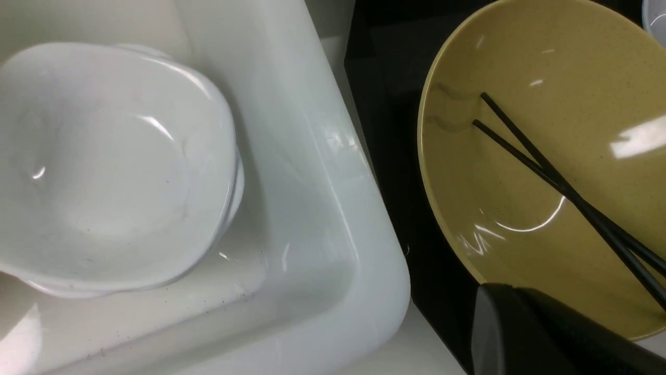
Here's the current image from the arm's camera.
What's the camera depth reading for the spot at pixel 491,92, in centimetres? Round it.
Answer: 34
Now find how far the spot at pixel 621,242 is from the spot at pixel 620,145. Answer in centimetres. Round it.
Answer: 10
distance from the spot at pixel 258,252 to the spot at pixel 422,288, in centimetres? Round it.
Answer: 11
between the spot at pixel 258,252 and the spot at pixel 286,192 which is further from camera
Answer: spot at pixel 258,252
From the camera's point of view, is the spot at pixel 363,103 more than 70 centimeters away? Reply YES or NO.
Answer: NO.
